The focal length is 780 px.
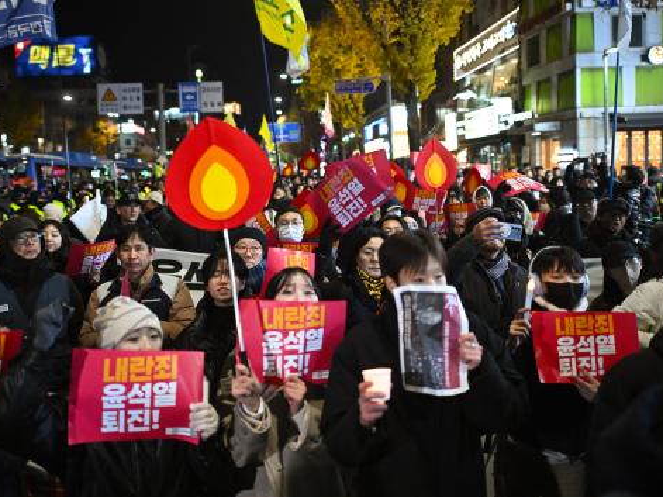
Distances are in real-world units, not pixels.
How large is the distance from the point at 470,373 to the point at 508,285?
8.75ft

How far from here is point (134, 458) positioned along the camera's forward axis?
10.4ft

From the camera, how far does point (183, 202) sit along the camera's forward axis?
3.64 meters

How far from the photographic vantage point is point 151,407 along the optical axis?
3.10 meters

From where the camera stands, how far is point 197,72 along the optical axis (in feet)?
102

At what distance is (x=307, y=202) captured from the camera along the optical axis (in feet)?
32.3

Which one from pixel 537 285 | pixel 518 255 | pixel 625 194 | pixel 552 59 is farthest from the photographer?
pixel 552 59

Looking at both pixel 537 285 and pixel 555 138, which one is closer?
pixel 537 285

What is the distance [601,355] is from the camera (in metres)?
3.49

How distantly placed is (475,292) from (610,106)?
104 feet

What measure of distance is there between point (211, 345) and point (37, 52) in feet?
257

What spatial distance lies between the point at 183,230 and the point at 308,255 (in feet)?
13.1

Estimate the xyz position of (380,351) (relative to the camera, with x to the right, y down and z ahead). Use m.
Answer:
(0.18, 0.39, 2.92)

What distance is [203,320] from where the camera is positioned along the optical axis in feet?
14.4

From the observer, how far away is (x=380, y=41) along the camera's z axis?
2674 centimetres

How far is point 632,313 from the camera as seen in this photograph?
3.59 m

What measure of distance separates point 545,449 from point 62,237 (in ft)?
18.7

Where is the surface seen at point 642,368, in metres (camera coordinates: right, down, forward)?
(0.97, 0.37, 2.45)

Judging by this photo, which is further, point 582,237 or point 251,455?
point 582,237

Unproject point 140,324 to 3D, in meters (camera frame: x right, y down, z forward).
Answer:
(-0.84, 0.33, 3.37)

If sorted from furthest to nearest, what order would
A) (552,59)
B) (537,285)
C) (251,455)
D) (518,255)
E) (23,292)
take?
(552,59), (518,255), (23,292), (537,285), (251,455)

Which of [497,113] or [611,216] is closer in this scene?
[611,216]

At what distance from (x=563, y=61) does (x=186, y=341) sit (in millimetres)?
34757
